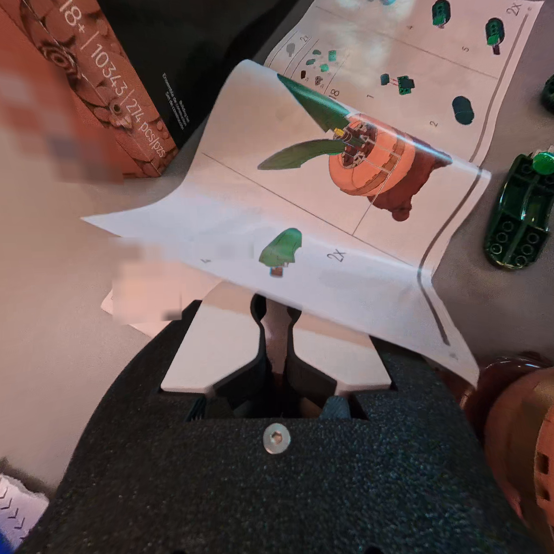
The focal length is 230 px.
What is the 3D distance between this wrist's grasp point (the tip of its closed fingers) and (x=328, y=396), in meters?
0.090

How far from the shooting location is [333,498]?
0.042 meters

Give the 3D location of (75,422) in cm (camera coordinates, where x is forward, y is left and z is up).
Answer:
(13.0, 11.3, -8.1)

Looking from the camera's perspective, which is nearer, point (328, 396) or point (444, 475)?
point (444, 475)

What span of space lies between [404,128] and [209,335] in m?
0.199

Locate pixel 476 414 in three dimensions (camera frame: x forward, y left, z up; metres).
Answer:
(0.109, -0.094, -0.065)

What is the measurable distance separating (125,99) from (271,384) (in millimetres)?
170

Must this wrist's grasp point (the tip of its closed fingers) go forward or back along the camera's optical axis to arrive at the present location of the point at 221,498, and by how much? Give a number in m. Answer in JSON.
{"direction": "back", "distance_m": 0.102}

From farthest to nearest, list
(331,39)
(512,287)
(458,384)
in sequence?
(331,39) > (512,287) > (458,384)

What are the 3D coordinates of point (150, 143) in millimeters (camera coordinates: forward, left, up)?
(143, 78, 82)

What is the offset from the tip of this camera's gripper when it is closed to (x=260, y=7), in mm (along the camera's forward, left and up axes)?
(22, 12, 184)

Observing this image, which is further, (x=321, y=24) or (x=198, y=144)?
(x=321, y=24)

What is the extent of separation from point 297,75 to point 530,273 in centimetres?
21.8

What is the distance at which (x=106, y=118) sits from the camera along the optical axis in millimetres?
117

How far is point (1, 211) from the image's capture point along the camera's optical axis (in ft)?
0.511

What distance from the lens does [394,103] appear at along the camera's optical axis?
17.8 cm

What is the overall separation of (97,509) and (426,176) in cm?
20.5

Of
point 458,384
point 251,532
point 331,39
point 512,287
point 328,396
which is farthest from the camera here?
point 331,39

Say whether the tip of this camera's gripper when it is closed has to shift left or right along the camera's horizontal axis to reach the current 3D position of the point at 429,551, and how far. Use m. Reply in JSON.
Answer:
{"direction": "right", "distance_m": 0.024}

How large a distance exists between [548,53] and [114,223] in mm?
366

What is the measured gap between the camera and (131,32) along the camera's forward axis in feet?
0.344

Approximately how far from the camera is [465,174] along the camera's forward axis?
0.152 metres

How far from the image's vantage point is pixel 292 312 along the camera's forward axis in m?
0.101

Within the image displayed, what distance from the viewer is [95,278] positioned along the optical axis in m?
0.147

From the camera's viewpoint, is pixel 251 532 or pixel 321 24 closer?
pixel 251 532

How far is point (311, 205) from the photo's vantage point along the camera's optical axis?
0.522 ft

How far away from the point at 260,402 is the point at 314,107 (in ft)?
0.646
